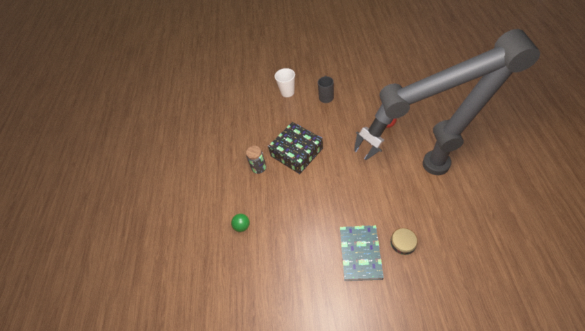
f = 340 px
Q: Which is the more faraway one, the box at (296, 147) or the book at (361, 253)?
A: box
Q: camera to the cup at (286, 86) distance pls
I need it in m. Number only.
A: 1.54
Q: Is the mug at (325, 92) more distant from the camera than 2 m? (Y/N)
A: N
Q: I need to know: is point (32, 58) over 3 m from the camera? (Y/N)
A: N
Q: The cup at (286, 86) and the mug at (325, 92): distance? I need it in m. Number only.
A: 0.18
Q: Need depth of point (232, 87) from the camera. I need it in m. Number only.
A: 1.69
